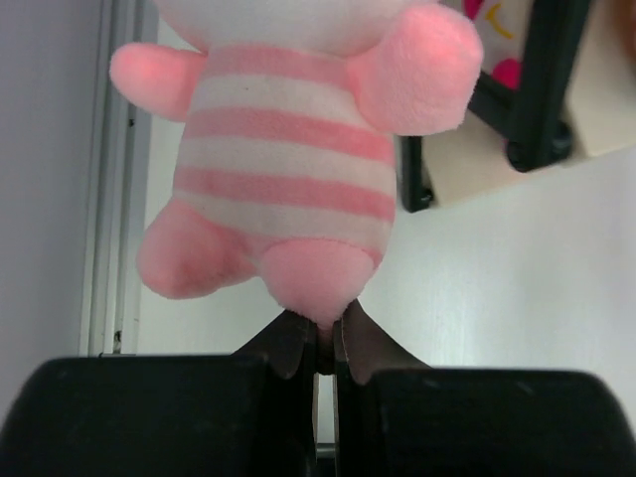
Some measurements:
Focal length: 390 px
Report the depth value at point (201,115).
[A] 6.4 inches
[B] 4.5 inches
[B]

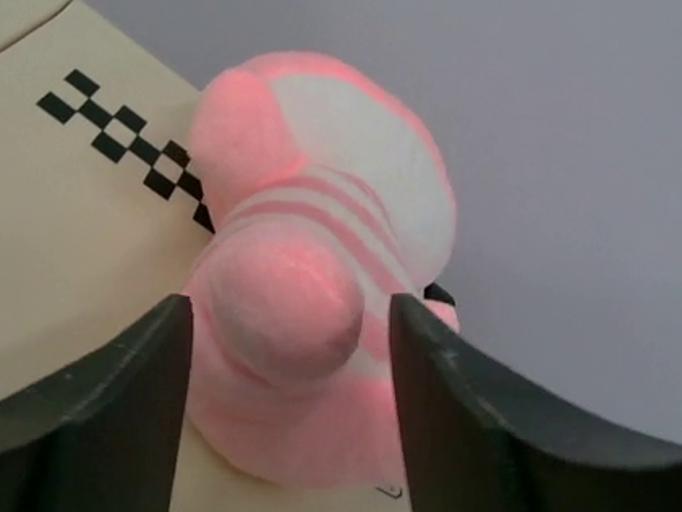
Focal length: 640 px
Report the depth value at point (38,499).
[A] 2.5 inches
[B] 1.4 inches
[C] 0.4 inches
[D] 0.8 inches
[A]

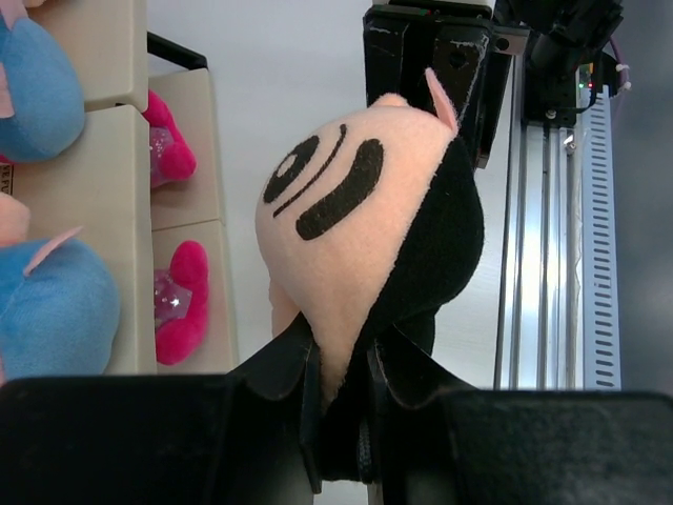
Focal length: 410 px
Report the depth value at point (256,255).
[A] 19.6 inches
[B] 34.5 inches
[A]

